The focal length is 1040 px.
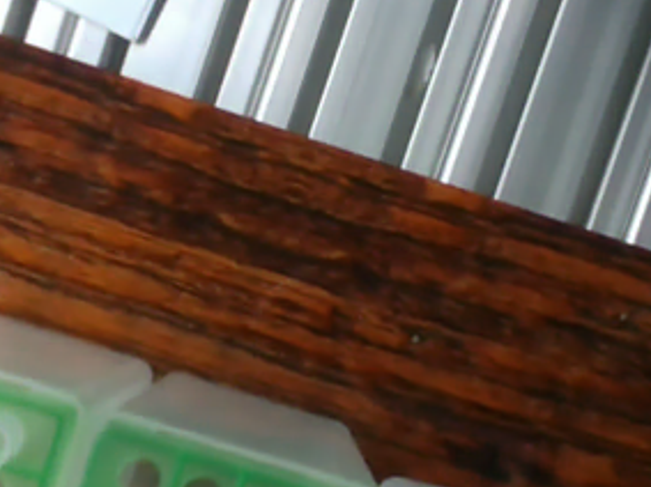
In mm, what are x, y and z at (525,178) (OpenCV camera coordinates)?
(80, -26, 418)

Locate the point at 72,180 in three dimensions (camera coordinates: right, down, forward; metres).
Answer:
(-0.100, -0.025, 0.415)

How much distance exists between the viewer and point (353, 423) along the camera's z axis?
0.415 meters

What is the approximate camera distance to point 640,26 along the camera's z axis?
419 mm

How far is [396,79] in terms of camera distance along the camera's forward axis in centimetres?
41.7

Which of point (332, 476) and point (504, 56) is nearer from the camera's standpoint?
point (332, 476)

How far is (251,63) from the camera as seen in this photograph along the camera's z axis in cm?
41.7

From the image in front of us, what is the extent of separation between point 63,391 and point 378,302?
0.513ft

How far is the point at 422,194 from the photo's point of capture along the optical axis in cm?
41.5

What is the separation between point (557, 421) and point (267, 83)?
178 millimetres

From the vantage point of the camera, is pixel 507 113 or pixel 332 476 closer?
pixel 332 476

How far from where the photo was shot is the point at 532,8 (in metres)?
0.418

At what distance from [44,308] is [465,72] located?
193 millimetres

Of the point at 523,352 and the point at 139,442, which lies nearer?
the point at 139,442

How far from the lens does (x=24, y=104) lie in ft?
1.359

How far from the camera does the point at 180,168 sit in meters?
0.415

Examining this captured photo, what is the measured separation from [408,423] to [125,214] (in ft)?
0.461

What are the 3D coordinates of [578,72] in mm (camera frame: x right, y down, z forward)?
(101, -69, 418)

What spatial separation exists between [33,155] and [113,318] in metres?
0.072

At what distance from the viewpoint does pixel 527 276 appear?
16.33 inches

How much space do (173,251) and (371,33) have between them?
0.386 ft
